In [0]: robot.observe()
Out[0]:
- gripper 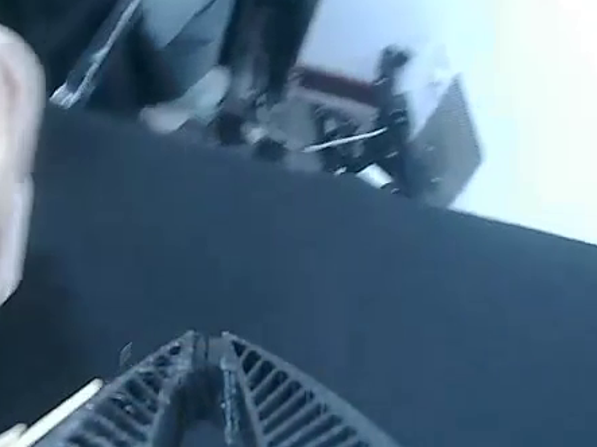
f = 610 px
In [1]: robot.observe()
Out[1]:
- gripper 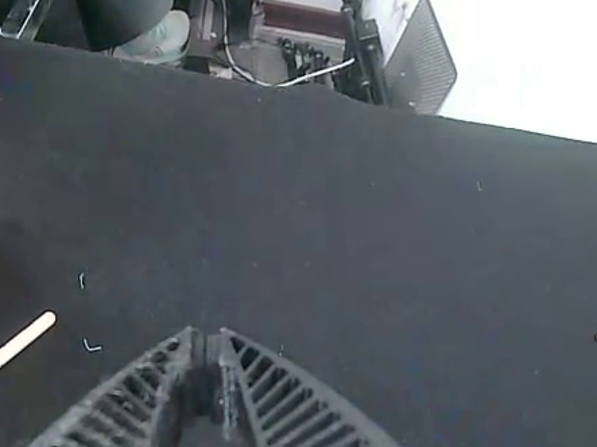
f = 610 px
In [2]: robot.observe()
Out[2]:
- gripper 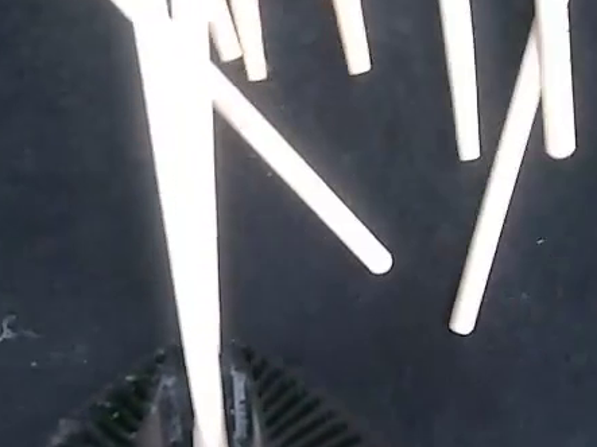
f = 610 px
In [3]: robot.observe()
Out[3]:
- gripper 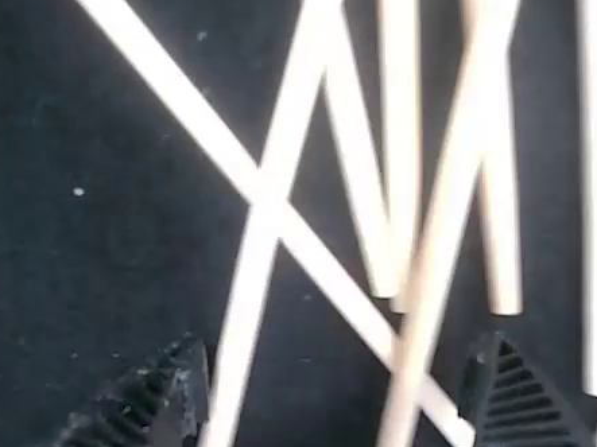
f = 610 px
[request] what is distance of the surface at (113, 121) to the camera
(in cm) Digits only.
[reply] 10.6
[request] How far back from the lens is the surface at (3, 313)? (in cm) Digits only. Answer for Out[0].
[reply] 27.0
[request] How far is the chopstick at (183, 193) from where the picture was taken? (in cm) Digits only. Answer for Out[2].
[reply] 11.0
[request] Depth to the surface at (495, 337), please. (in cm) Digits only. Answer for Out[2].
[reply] 16.7
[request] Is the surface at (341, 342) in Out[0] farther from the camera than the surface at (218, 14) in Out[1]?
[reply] No.
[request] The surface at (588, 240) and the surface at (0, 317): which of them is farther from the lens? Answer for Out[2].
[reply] surface at (588, 240)
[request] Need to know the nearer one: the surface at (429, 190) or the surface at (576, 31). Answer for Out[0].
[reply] surface at (576, 31)
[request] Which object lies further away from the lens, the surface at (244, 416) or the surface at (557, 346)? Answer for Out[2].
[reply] surface at (557, 346)
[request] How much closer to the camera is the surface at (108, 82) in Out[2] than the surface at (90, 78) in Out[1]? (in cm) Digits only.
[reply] 23.2
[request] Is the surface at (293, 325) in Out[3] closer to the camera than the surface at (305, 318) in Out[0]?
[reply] Yes.
